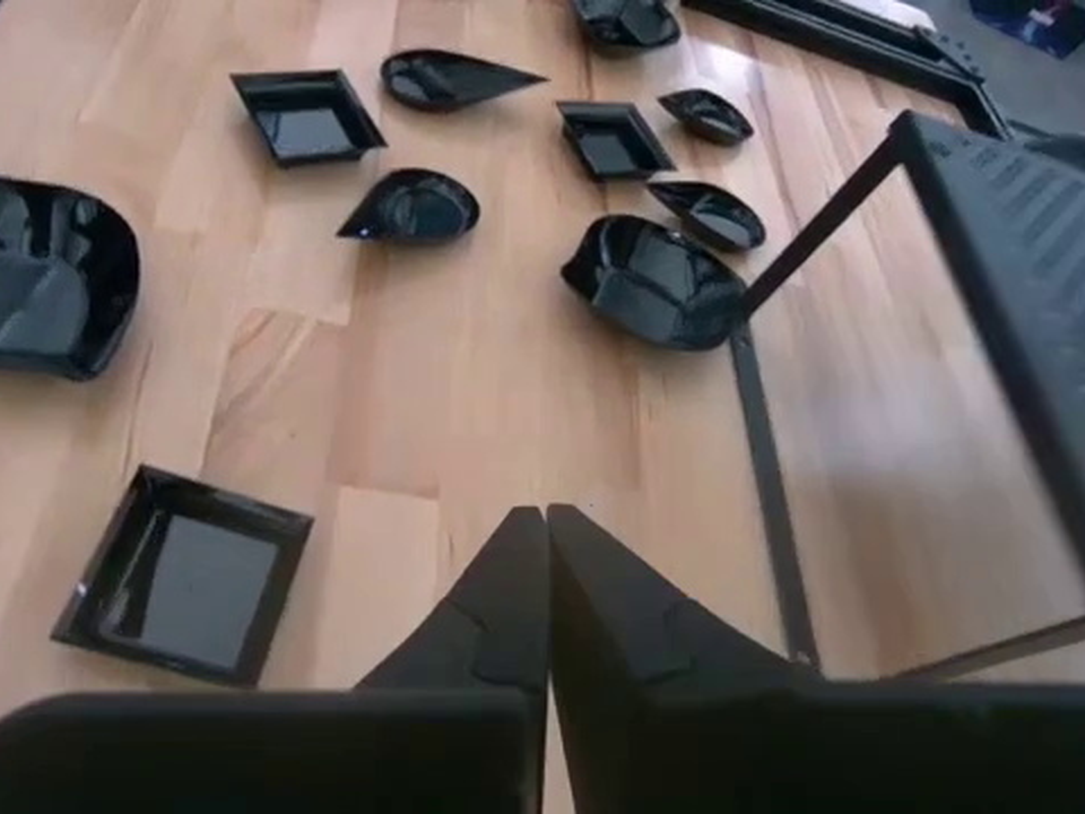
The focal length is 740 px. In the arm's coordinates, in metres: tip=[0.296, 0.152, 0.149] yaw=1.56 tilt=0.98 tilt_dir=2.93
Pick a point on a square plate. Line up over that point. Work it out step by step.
Square plate: pixel (188, 575)
Where the gripper would land: (366, 739)
Error right in the picture ≈ -0.066 m
Error up in the picture ≈ 0.046 m
Picture right, in the arm's axes = (cos(yaw), sin(yaw)) = (cos(1.56), sin(1.56)) = (0.011, 1.000)
Picture up, in the arm's axes = (-sin(yaw), cos(yaw)) = (-1.000, 0.011)
Move = error right × picture right + error up × picture up = -0.066 × (0.011, 1.000) + 0.046 × (-1.000, 0.011) = (-0.047, -0.065) m
New position = tip + move = (0.296, 0.152) + (-0.047, -0.065) = (0.249, 0.087) m
Distance to move = √((-0.047)² + (-0.065)²) = 0.080 m
Already lined up (within 0.02 m)? 0.080 ≥ 0.02, so no
